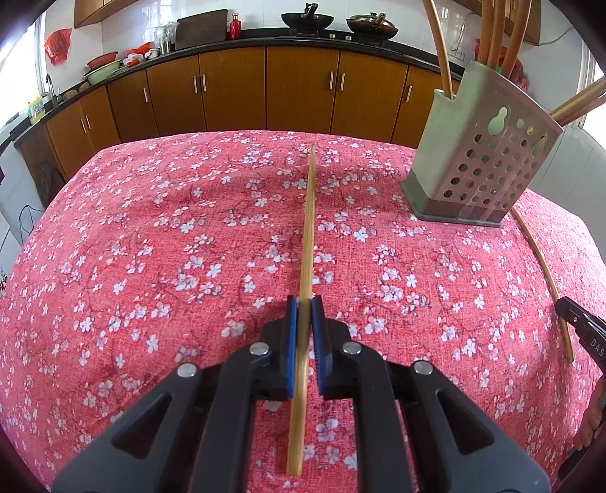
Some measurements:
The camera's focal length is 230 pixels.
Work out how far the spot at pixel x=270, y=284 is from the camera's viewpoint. 13.8 centimetres.
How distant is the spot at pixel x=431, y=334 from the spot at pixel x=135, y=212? 25.0 centimetres.
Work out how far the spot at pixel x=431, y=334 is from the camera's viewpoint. 12.1 centimetres.
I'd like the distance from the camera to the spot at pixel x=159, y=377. 9.4 centimetres.
